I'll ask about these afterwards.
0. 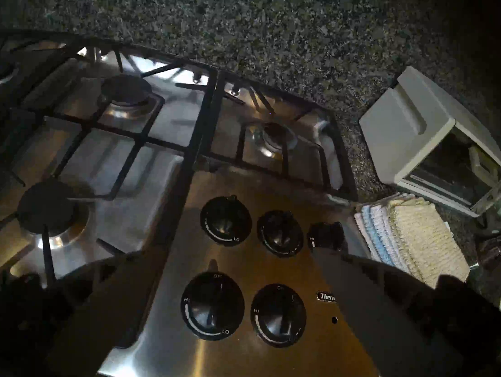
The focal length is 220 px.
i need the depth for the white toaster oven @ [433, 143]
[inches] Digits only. 13.2
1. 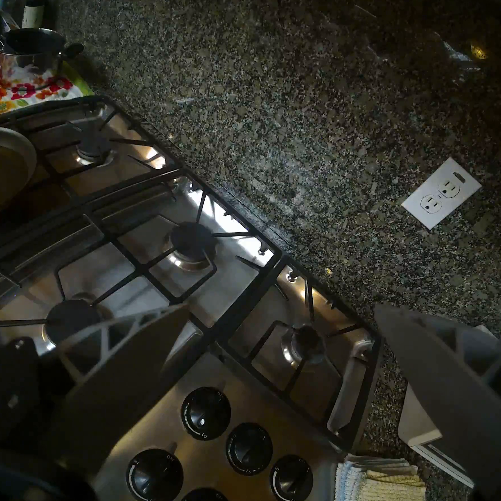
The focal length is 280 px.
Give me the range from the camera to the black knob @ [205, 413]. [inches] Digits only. 13.4
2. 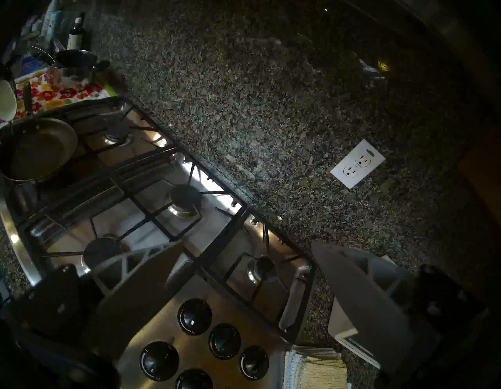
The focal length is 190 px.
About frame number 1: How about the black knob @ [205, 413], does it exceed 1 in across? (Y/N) Y
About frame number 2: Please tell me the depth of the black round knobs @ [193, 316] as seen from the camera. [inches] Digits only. 13.3
